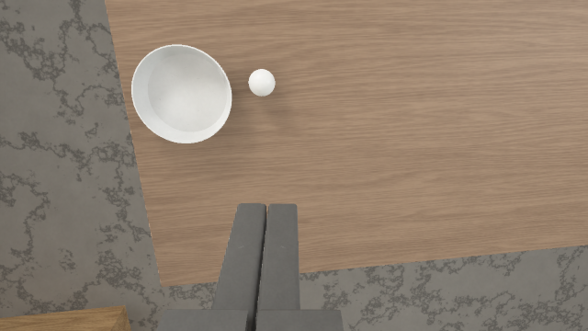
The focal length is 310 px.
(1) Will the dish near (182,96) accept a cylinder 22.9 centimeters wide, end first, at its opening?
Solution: No.
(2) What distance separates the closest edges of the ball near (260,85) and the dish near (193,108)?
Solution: About 2.7 centimeters.
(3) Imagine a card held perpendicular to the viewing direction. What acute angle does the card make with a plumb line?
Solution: About 72°.
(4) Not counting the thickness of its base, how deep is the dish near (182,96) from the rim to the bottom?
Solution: About 3.5 centimeters.
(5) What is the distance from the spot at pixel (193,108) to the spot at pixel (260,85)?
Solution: About 11.6 centimeters.
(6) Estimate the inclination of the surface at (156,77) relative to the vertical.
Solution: About 90°.
